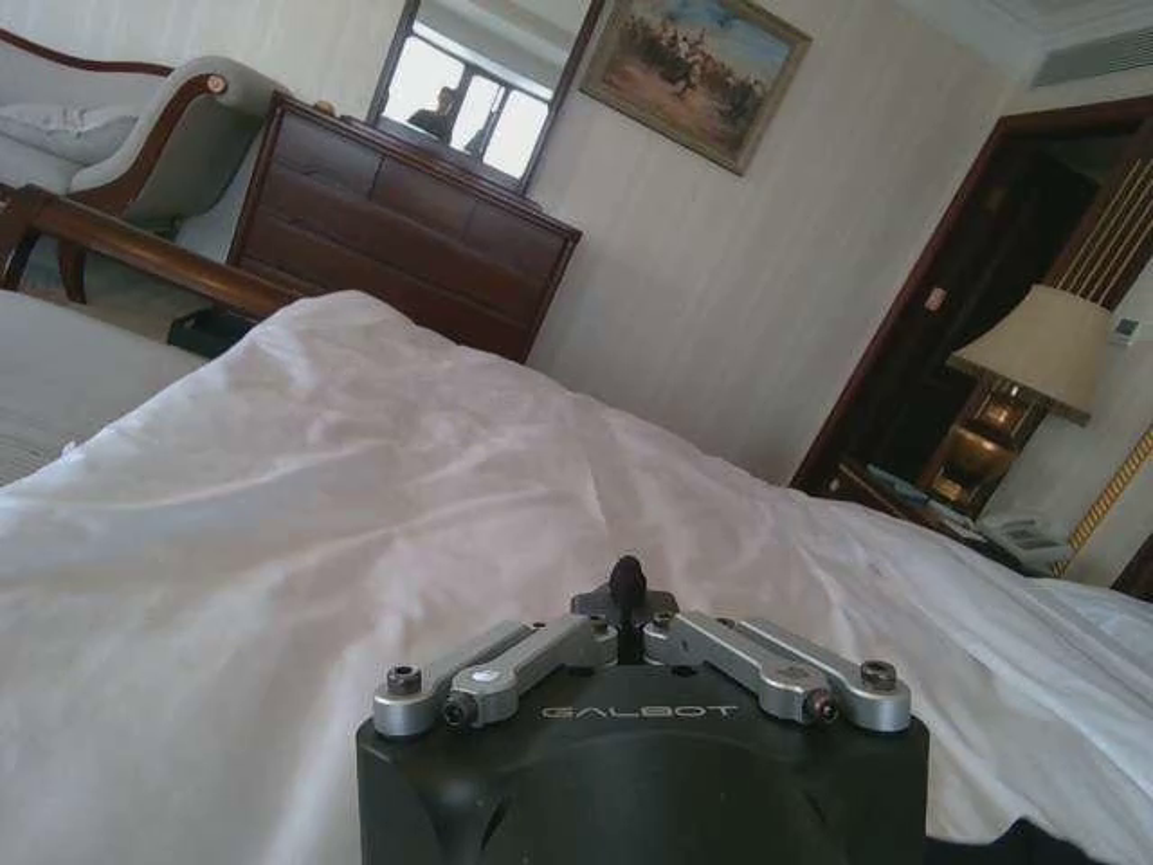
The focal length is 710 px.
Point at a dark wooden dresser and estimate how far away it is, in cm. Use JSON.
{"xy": [350, 208], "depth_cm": 253.5}
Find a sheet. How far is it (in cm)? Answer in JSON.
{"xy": [363, 491], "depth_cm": 62.3}
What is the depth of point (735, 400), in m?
3.486
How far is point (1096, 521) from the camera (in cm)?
203.9
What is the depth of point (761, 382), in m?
3.471
